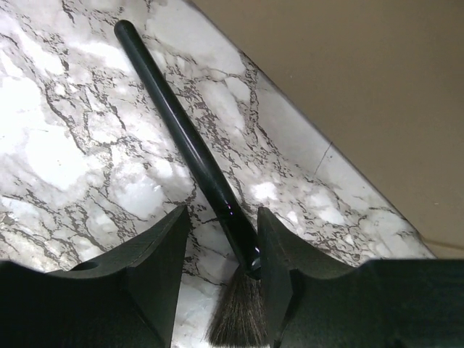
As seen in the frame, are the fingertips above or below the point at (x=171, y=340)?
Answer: Above.
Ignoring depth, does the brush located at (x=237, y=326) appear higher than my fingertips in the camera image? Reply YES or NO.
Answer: NO.
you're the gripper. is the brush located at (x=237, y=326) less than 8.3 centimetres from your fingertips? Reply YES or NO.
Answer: YES.
